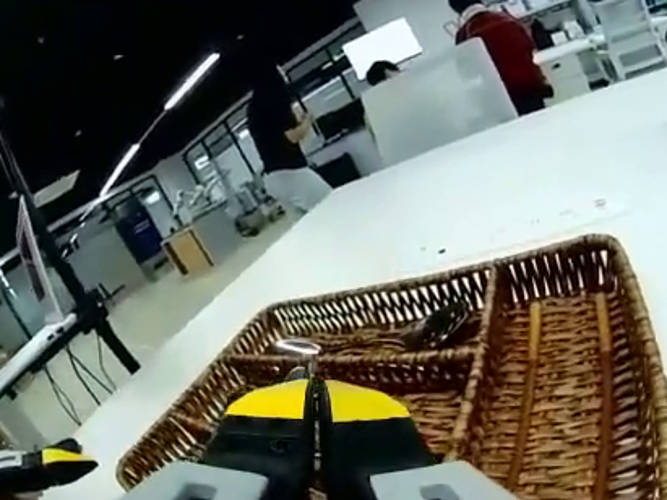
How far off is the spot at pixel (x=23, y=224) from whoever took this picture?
Approx. 18.9 inches.
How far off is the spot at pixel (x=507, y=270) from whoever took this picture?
Approx. 8.9 inches.
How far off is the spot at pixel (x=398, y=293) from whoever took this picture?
Approx. 11.2 inches.
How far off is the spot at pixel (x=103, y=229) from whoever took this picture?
Approx. 190.1 inches.
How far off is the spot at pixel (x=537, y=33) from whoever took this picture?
Approx. 114.9 inches.
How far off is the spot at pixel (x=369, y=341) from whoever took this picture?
Approx. 12.0 inches.
